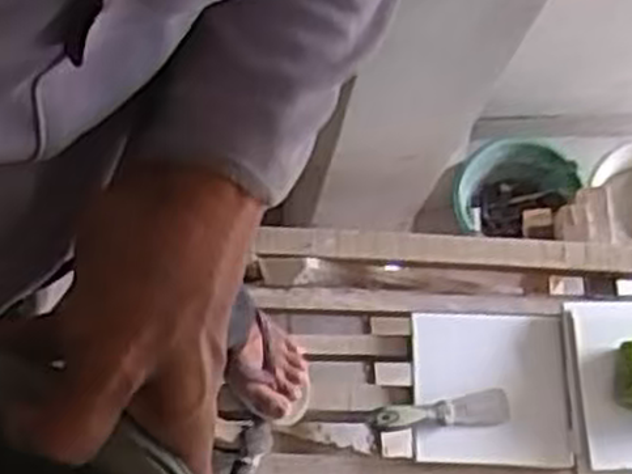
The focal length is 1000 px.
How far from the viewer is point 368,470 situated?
51.09 inches

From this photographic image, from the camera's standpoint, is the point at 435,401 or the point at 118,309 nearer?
the point at 118,309

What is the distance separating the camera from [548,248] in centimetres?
139.8

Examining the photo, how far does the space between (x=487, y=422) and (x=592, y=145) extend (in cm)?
94.6

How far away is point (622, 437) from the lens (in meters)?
1.262

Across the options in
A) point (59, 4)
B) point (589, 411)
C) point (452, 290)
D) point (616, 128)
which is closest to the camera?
point (59, 4)

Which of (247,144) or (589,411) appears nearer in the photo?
(247,144)

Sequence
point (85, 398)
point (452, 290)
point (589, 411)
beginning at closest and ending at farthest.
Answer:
point (85, 398) < point (589, 411) < point (452, 290)

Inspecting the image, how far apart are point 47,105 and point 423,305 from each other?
1.141 metres

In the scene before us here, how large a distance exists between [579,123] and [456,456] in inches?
40.10

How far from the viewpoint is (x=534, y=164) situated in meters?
2.141

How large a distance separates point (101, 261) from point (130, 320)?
1.02 inches

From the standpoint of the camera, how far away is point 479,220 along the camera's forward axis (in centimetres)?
214.8

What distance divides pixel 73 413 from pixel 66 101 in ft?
0.319

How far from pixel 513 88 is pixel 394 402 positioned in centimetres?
60.9

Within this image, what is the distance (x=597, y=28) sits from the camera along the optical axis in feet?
5.218

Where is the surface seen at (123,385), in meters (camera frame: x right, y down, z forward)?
(-0.061, 0.047, 0.309)

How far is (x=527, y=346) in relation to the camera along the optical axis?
132.9 centimetres

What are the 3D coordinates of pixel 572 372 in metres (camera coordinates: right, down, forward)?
(0.319, 0.173, 1.299)

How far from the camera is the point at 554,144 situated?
2139 mm

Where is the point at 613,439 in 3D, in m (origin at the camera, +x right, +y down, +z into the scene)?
(0.359, 0.250, 1.260)

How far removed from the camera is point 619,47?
5.435 feet

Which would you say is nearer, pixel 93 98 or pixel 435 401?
pixel 93 98
